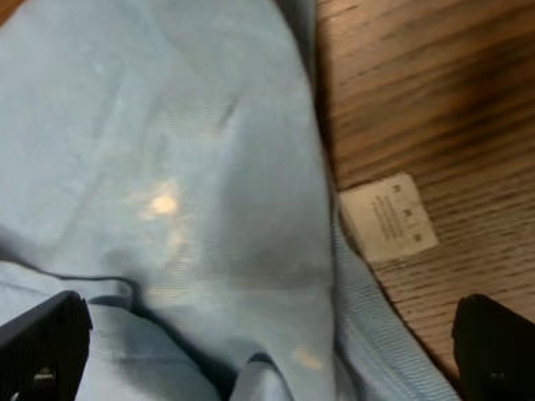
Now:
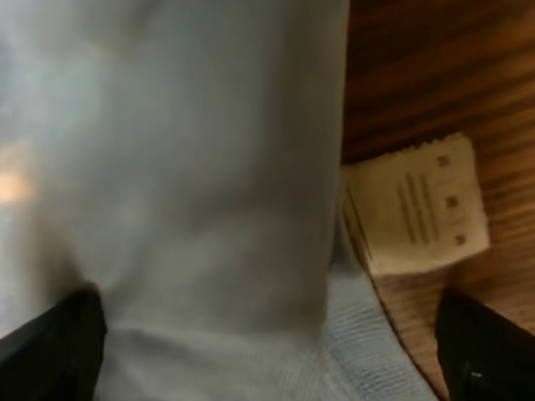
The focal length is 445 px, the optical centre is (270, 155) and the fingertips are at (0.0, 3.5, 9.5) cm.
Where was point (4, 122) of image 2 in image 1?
[165, 170]
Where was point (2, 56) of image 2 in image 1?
[163, 140]
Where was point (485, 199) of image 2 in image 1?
[428, 211]
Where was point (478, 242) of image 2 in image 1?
[429, 239]
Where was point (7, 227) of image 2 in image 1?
[163, 226]
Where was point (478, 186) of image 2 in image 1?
[422, 203]
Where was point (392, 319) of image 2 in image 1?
[387, 294]
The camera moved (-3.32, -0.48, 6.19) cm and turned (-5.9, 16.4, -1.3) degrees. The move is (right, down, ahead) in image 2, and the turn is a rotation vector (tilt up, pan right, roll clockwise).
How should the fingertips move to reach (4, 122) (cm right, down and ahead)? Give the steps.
In image 1: (165, 170)
Lens distortion: small, but the parallax is too slight for a reliable depth
Depth ≈ 8.0 cm
Right of the camera = (x - centre x) · depth / focal length = (4 - 270) · 8.0 / 445 = -4.8 cm
Down from the camera = (y - centre y) · depth / focal length = (122 - 155) · 8.0 / 445 = -0.6 cm
From the fingertips = (right, down, depth) - fingertips = (-4.8, -0.6, 8.0) - (0.0, 3.5, 9.5) = (-4.8, -4.1, -1.5) cm
If I closed now, would that point be between the fingertips? no
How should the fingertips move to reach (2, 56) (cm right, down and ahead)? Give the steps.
In image 1: (163, 140)
Lens distortion: small, but the parallax is too slight for a reliable depth
Depth ≈ 7.6 cm
Right of the camera = (x - centre x) · depth / focal length = (2 - 270) · 7.6 / 445 = -4.6 cm
Down from the camera = (y - centre y) · depth / focal length = (56 - 155) · 7.6 / 445 = -1.7 cm
From the fingertips = (right, down, depth) - fingertips = (-4.6, -1.7, 7.6) - (0.0, 3.5, 9.5) = (-4.6, -5.2, -1.9) cm
If I closed now, would that point be between the fingertips? no
